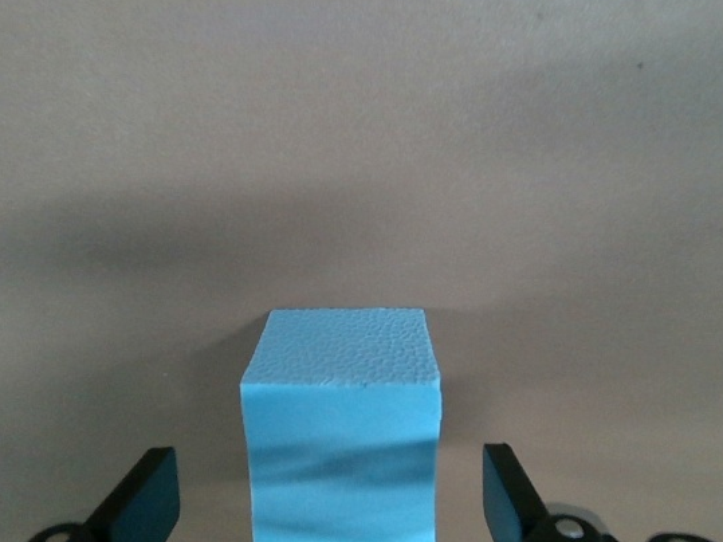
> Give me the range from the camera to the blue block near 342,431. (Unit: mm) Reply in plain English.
Measured from the camera, the blue block near 342,431 is 143 mm away.
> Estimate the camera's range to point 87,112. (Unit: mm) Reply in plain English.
Along the camera's viewing axis, point 87,112 is 181 mm out.
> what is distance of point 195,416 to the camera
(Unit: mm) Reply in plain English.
The scene depth at point 195,416 is 215 mm.
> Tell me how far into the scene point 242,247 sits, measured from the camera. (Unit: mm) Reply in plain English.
From where the picture was taken, point 242,247 is about 195 mm away.
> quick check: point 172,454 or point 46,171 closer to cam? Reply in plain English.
The nearer to the camera, of point 172,454 and point 46,171, is point 172,454.
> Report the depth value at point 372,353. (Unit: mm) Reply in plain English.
Seen from the camera, point 372,353 lies at a depth of 160 mm.
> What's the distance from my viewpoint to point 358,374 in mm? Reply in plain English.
In camera coordinates, point 358,374 has a depth of 146 mm.
